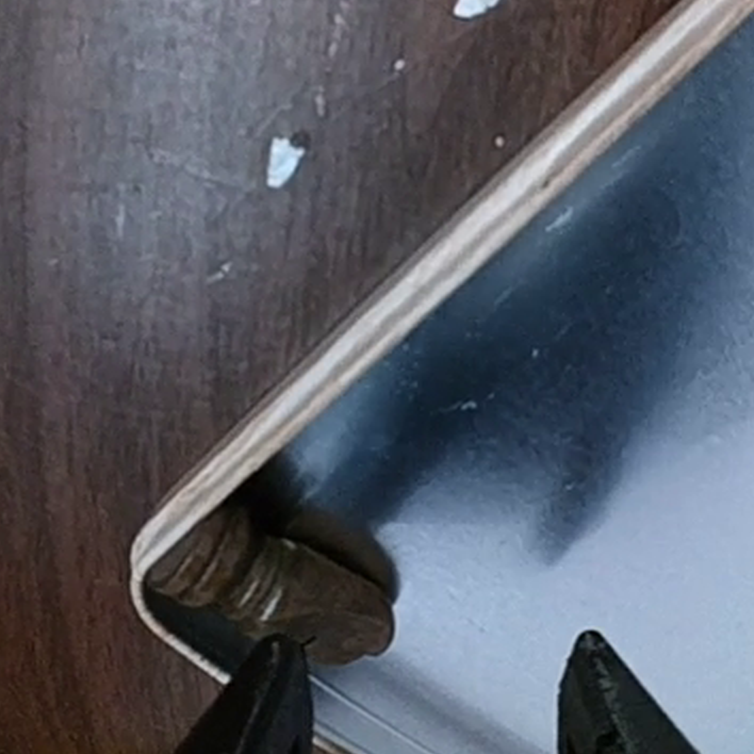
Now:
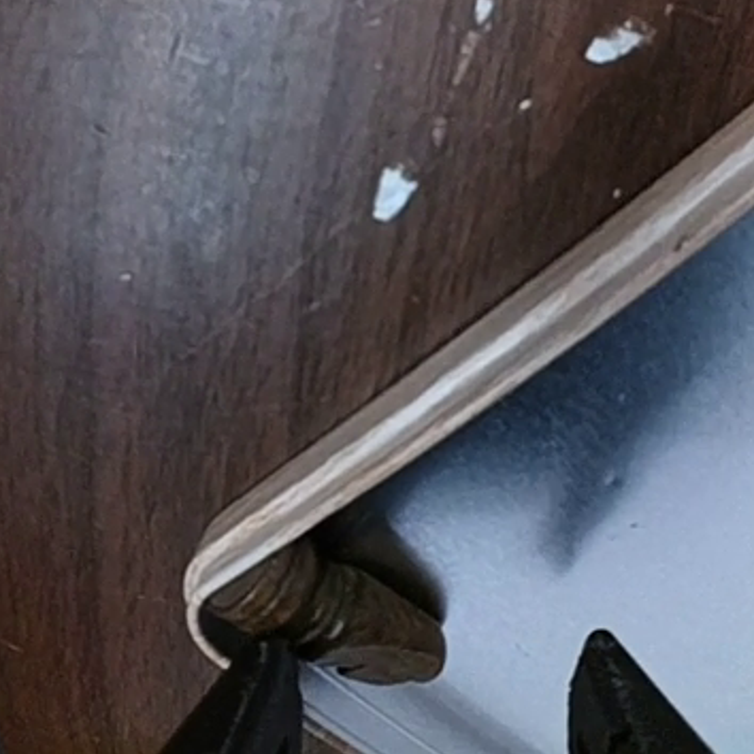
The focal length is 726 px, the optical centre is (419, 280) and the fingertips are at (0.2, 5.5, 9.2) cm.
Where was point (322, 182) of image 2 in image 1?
[218, 156]
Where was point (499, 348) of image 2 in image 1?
[393, 301]
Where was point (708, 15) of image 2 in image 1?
out of view
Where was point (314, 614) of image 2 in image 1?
[250, 584]
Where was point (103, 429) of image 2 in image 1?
[45, 411]
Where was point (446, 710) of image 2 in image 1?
[412, 693]
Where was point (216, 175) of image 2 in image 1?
[124, 159]
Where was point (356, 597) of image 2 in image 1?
[295, 567]
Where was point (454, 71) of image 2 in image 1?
[329, 40]
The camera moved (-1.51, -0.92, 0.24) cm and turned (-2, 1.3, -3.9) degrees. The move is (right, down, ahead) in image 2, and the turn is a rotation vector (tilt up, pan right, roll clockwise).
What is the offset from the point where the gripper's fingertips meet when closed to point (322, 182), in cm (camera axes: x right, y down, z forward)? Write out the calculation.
Same point in image 1: (218, 156)
Lens distortion: small
Corrected for the turn = (218, 156) rotated by (2, -1.3, 3.9) degrees = (209, 115)
Shift in x = 209 - 322 = -113 px
Pixels from centre = 209 - 419 = -210 px
Depth = (focal length * move right - pixels from centre * move ahead) / shift = (726 * (-1.51) - (-210) * 0.24) / (-113) = (-1096.26 - (-50.4)) / (-113) = -1045.86 / (-113) = 9.3 cm
Right of the camera = (x - centre x) * depth / focal length = (322 - 419) * 9.3 / 726 = -1.2 cm
Down from the camera = (y - centre y) * depth / focal length = (182 - 280) * 9.3 / 726 = -1.3 cm
Offset = (right, down, depth) - fingertips = (-1.2, -1.3, 9.3) - (0.2, 5.5, 9.2) = (-1.4, -6.8, 0.1) cm
Would closing now pinch that exact spot? no
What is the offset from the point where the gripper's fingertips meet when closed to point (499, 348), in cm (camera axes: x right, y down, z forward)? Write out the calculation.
Same point in image 1: (393, 301)
Lens distortion: small
Corrected for the turn = (393, 301) rotated by (2, -1.3, 3.9) degrees = (376, 273)
Shift in x = 376 - 499 = -123 px
Pixels from centre = 376 - 419 = -43 px
Depth = (focal length * move right - pixels from centre * move ahead) / shift = (726 * (-1.51) - (-43) * 0.24) / (-123) = (-1096.26 - (-10.32)) / (-123) = -1085.94 / (-123) = 8.8 cm
Right of the camera = (x - centre x) * depth / focal length = (499 - 419) * 8.8 / 726 = 1.0 cm
Down from the camera = (y - centre y) * depth / focal length = (348 - 280) * 8.8 / 726 = 0.8 cm
Offset = (right, down, depth) - fingertips = (1.0, 0.8, 8.8) - (0.2, 5.5, 9.2) = (0.8, -4.7, -0.4) cm
Would closing now pinch that exact spot? no
